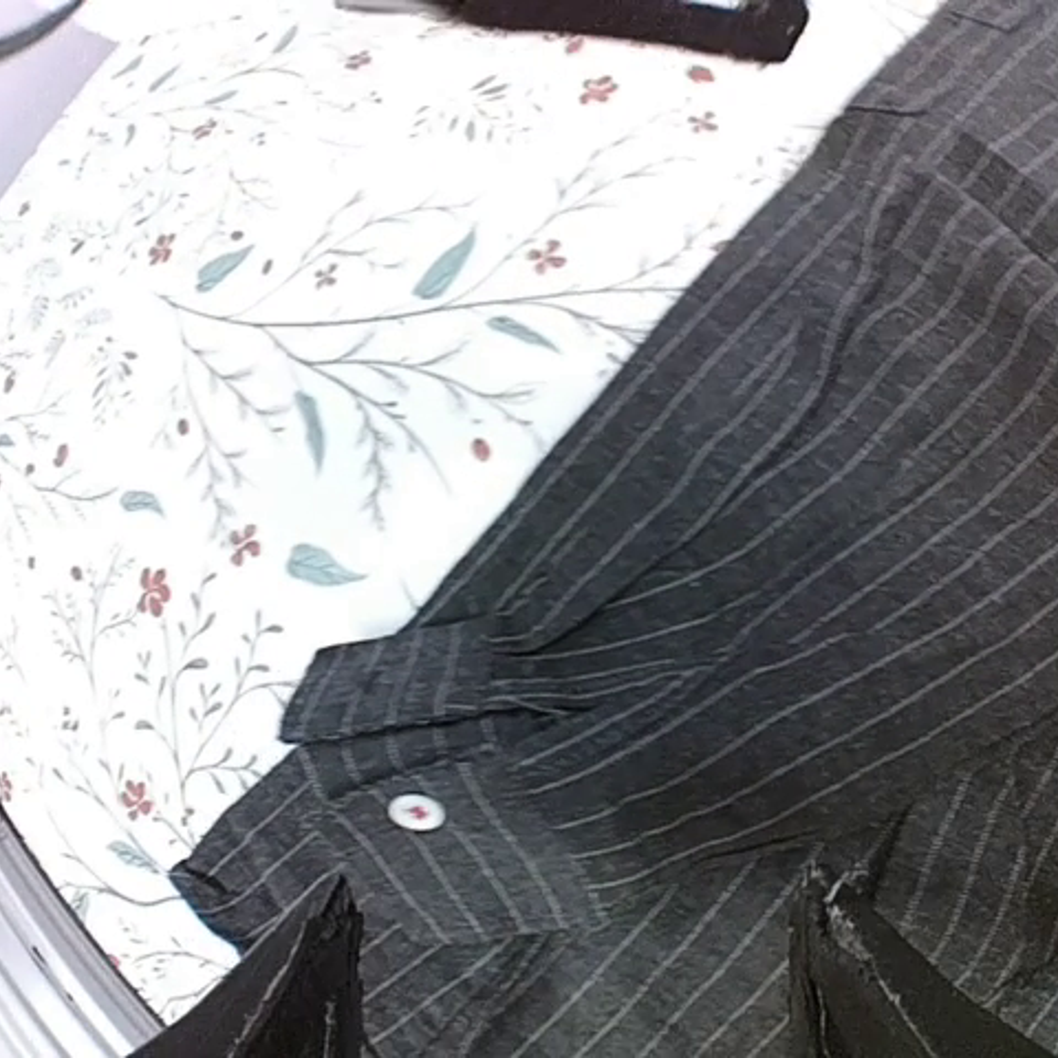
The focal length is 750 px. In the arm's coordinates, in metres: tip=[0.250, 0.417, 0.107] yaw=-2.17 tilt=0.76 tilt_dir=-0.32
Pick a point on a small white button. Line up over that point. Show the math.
Small white button: pixel (415, 814)
Going straight down, the gripper lands at: (663, 832)
Offset right in the image ≈ -0.056 m
Offset up in the image ≈ 0.006 m
Image right, in the arm's axes = (cos(yaw), sin(yaw)) = (cos(-2.17), sin(-2.17)) = (-0.564, -0.826)
Image up, in the arm's axes = (-sin(yaw), cos(yaw)) = (0.826, -0.564)
Move = offset right × image right + offset up × image up = -0.056 × (-0.564, -0.826) + 0.006 × (0.826, -0.564) = (0.037, 0.043) m
Target = tip + move = (0.250, 0.417) + (0.037, 0.043) = (0.287, 0.460) m
Distance to move = √(0.037² + 0.043²) = 0.057 m
Lined up before the move (within 0.02 m)? 0.057 ≥ 0.02, so no
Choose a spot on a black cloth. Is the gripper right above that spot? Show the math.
Black cloth: pixel (895, 541)
Going straight down, the gripper lands at: (663, 832)
Offset right in the image ≈ 0.063 m
Offset up in the image ≈ 0.067 m
Image right, in the arm's axes = (cos(yaw), sin(yaw)) = (cos(-2.17), sin(-2.17)) = (-0.564, -0.826)
Image up, in the arm's axes = (-sin(yaw), cos(yaw)) = (0.826, -0.564)
Move = offset right × image right + offset up × image up = 0.063 × (-0.564, -0.826) + 0.067 × (0.826, -0.564) = (0.020, -0.090) m
Target = tip + move = (0.250, 0.417) + (0.020, -0.090) = (0.270, 0.327) m
Distance to move = √(0.020² + (-0.090)²) = 0.092 m
Lined up (within 0.02 m)? 0.092 ≥ 0.02, so no
